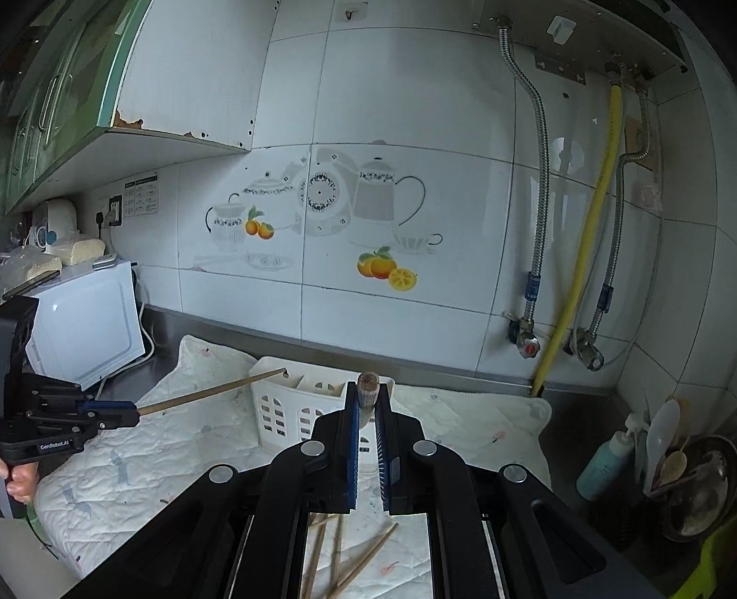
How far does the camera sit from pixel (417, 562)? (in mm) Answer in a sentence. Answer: The range from the camera to pixel (417, 562) is 241 mm.
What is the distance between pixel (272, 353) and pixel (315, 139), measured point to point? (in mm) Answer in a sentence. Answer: The segment joining pixel (272, 353) and pixel (315, 139) has a length of 403 mm.
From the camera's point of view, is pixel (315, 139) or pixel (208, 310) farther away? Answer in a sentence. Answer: Checking pixel (208, 310) against pixel (315, 139), the farther from the camera turns out to be pixel (208, 310).
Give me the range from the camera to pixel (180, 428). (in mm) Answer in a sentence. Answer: Relative to the camera, pixel (180, 428) sits at a depth of 402 mm.
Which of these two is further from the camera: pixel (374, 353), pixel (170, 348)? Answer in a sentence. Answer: For pixel (374, 353) versus pixel (170, 348), the deeper object is pixel (170, 348).
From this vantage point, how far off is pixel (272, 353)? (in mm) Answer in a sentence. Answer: The distance from the camera to pixel (272, 353) is 545 mm.
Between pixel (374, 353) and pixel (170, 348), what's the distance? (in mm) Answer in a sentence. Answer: The segment joining pixel (374, 353) and pixel (170, 348) has a length of 543 mm.
